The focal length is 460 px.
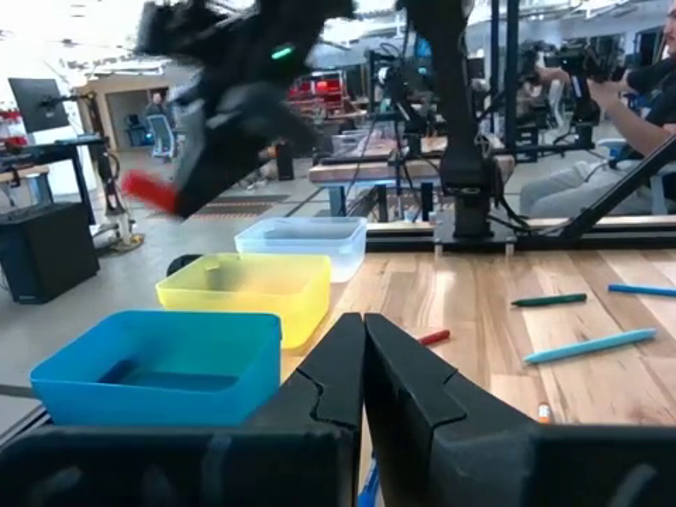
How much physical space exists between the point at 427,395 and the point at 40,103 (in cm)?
449.6

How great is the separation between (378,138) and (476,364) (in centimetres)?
176.9

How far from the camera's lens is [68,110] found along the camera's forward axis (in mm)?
3926

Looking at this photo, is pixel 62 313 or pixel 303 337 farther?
pixel 62 313

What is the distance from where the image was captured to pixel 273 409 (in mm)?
62

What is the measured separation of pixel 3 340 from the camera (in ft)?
8.232

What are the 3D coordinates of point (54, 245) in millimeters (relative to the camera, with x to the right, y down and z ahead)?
(-1957, -54, 3078)

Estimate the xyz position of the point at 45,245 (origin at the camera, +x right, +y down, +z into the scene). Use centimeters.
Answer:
(-196.7, -5.2, 300.2)

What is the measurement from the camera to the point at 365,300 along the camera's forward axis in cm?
59.6

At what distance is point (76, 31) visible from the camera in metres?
4.249

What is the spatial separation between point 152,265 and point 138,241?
2.412 feet

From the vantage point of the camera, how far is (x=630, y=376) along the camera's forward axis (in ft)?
1.308

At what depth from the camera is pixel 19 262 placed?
293.9 centimetres

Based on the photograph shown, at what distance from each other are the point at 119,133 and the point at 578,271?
485.4cm

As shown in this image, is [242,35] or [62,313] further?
[62,313]

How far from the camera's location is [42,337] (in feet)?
8.222

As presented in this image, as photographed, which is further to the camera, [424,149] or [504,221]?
[424,149]
